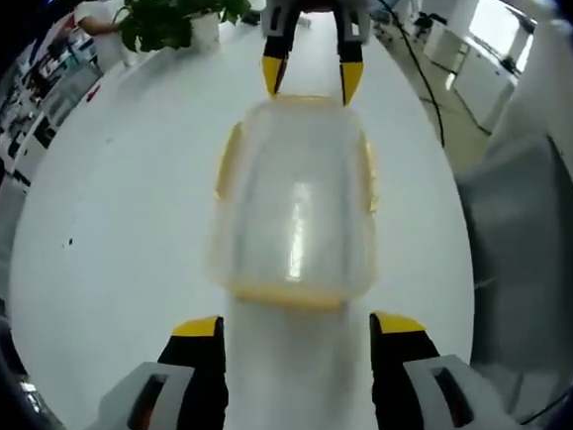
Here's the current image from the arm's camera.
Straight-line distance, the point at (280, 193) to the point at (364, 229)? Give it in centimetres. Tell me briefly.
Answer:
Around 9.6 cm, point to point.
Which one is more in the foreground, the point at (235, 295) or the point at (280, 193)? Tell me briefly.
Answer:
Looks like the point at (235, 295).
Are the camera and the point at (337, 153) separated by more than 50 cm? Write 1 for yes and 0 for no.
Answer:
0
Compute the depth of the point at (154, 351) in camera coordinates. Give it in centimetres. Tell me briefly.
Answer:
Somewhere near 15.5 cm.
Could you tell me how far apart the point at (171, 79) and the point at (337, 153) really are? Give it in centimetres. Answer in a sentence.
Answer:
I get 42.2 cm.
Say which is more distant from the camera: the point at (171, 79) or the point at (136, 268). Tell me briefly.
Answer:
The point at (171, 79), I'd say.
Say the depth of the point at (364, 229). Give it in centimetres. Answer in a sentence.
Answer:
I'd estimate 20.6 cm.
